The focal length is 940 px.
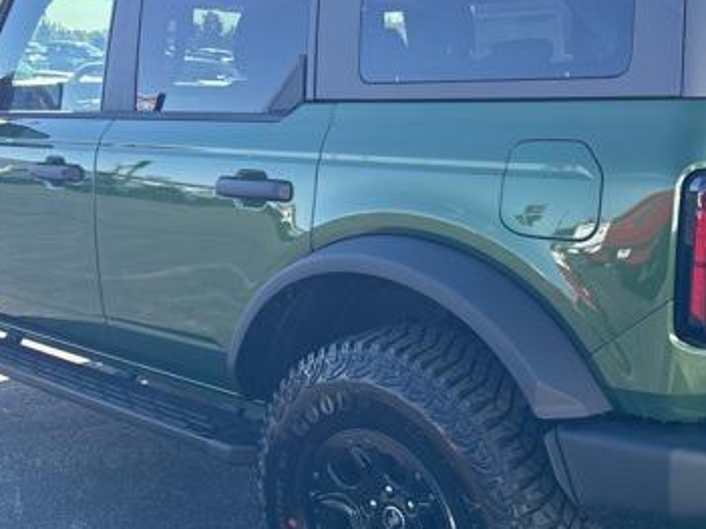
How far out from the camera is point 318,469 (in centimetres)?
251

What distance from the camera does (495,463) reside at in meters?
2.09

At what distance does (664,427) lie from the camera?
198 cm

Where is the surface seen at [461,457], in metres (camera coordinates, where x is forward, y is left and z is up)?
(2.12, -0.25, -0.44)

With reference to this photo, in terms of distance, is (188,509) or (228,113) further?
(188,509)

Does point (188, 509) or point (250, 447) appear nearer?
point (250, 447)

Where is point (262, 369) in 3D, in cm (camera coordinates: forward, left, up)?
(285, 27, -31)

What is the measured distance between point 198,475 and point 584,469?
2.17m

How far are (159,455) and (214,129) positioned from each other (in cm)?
177

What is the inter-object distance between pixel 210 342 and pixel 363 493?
77cm

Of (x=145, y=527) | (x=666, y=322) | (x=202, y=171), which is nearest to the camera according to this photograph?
(x=666, y=322)

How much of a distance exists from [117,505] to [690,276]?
2.47 m

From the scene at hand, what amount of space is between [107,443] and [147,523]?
87cm

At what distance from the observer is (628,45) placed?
6.45 feet

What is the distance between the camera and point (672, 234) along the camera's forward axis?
1845 millimetres

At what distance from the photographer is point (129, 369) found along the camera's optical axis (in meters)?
3.40

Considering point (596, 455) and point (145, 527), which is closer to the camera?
point (596, 455)

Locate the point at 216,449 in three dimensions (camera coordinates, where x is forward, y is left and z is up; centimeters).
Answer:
(282, 40, -55)

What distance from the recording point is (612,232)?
191 centimetres

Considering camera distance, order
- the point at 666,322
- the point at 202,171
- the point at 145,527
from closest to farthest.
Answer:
the point at 666,322, the point at 202,171, the point at 145,527

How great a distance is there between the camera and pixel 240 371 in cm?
284

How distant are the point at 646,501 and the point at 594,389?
260mm

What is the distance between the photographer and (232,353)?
9.16 feet
